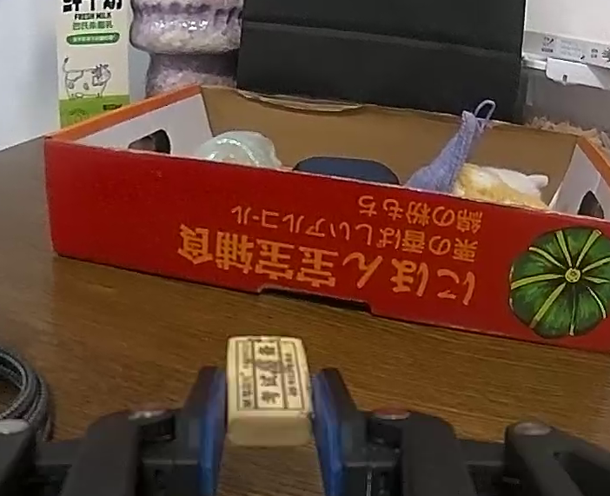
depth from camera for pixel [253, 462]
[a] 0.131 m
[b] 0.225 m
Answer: b
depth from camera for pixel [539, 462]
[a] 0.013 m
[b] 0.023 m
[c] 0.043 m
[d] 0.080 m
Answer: d
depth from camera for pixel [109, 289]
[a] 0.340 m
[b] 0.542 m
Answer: a
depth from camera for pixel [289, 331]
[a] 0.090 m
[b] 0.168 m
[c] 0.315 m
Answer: c
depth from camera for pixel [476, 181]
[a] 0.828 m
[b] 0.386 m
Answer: b
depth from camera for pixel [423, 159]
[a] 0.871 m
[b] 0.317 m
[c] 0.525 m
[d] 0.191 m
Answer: c
